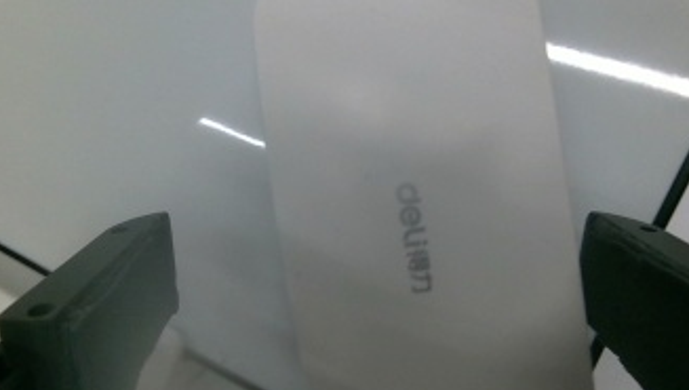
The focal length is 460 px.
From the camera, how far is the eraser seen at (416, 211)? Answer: It's roughly 104 millimetres from the lens.
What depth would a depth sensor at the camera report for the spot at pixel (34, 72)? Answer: The camera is 152 millimetres from the spot at pixel (34, 72).
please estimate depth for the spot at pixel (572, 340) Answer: 91 millimetres from the camera.
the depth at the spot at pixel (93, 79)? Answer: Around 146 millimetres.
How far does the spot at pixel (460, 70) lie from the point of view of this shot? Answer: Maybe 106 millimetres.
